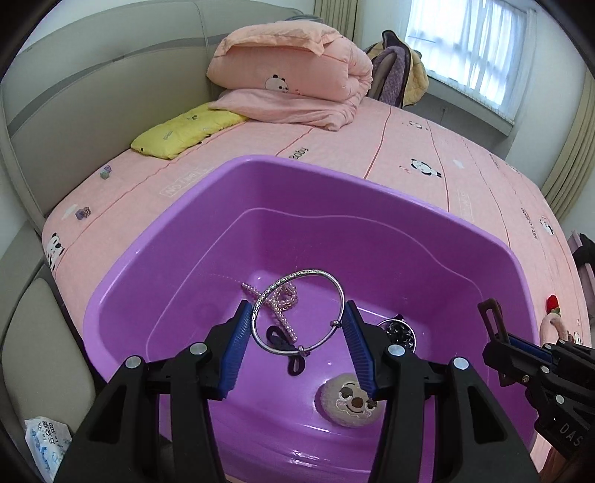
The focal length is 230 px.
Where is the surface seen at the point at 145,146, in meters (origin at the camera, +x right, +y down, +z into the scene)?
(-0.503, -0.339, 0.576)

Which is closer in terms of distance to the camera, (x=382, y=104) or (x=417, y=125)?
(x=417, y=125)

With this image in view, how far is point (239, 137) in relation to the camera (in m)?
0.681

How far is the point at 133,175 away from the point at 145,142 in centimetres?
16.8

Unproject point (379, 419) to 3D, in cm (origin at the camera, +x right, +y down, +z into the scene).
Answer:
(10.5, 22.2, 22.1)

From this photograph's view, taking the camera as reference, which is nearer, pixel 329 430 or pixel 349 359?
pixel 329 430

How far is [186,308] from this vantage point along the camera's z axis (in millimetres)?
208

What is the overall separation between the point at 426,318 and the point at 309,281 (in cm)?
19.5

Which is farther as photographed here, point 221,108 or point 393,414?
point 221,108

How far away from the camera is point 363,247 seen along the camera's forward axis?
0.268 meters

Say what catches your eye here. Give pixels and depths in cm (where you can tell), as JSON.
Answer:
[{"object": "pink bed", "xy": [428, 156], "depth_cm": 73.6}, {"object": "silver metal bangle", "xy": [299, 311]}, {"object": "purple plastic tub", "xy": [123, 297], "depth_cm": 12.4}]

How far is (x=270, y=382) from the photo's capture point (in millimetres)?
250

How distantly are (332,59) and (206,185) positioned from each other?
73.0 cm

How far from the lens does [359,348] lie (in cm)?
8.7

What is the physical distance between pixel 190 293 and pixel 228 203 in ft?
0.336

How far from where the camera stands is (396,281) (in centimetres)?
28.1

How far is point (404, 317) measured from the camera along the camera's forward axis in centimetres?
31.6

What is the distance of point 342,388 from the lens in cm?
21.7
